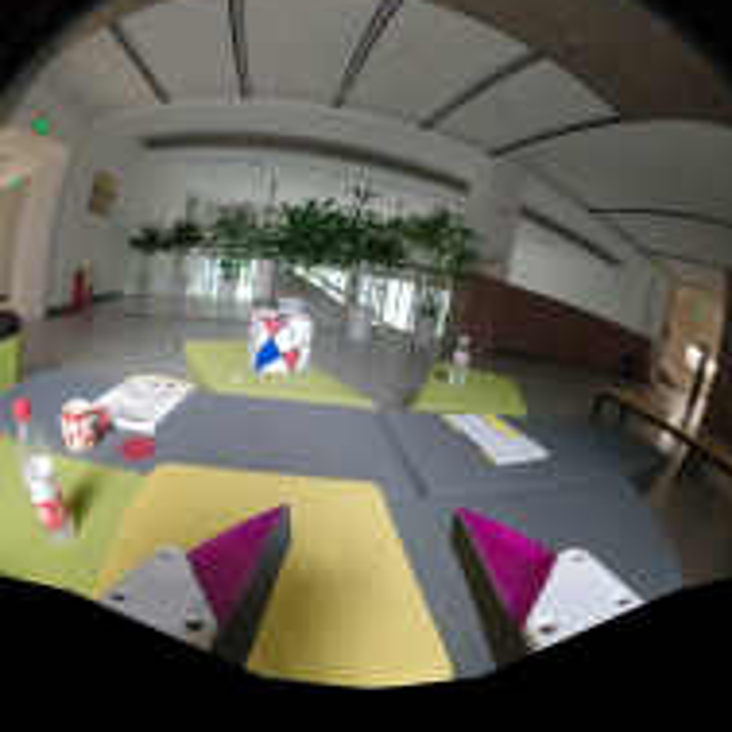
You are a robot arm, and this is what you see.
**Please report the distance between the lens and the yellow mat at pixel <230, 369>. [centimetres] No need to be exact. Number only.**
122

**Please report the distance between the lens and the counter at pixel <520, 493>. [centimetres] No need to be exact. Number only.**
72

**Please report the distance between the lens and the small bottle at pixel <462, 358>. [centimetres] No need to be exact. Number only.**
151

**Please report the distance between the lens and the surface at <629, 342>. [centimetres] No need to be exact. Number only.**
623

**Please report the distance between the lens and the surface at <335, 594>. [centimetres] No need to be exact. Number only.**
36

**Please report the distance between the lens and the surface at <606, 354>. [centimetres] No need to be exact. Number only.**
605

